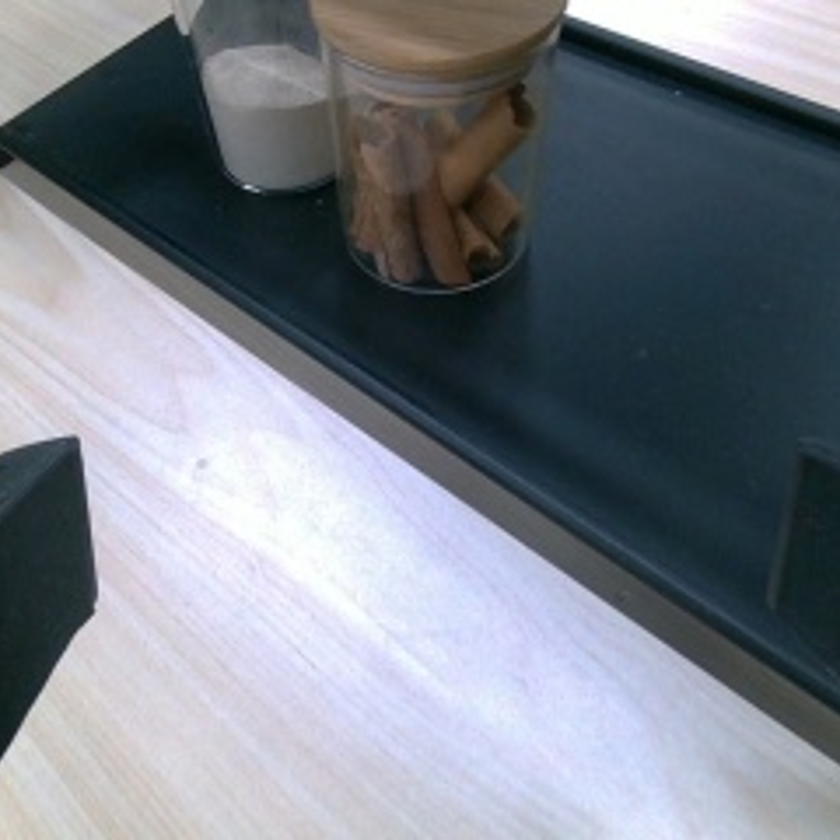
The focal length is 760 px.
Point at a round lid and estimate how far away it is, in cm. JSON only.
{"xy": [439, 40], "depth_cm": 18.4}
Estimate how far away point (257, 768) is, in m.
0.189
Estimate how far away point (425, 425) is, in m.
0.219
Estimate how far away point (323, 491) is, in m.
0.228
